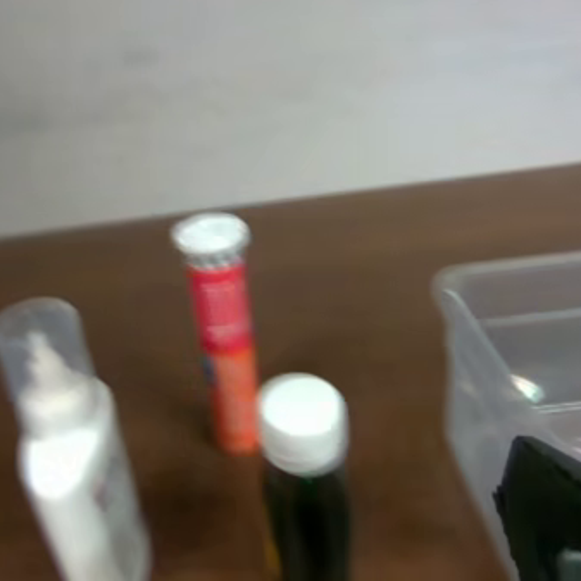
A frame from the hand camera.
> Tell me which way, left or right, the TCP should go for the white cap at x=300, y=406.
Right.
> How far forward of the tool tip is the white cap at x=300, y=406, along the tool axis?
Roughly 8 centimetres.
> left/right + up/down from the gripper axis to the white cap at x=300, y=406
2 centimetres right, 5 centimetres down.
